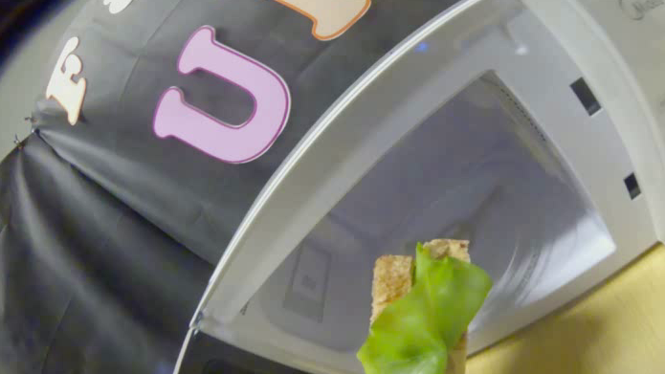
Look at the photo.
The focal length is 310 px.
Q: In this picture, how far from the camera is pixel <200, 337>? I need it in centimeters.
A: approximately 19.9 cm
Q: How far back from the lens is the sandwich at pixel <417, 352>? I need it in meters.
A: approximately 0.089 m
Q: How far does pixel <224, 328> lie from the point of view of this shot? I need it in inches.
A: approximately 8.6 in
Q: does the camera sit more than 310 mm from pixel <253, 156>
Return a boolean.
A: true
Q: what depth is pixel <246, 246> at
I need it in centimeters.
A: approximately 16.9 cm
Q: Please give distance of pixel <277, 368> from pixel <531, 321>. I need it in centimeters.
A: approximately 24.1 cm
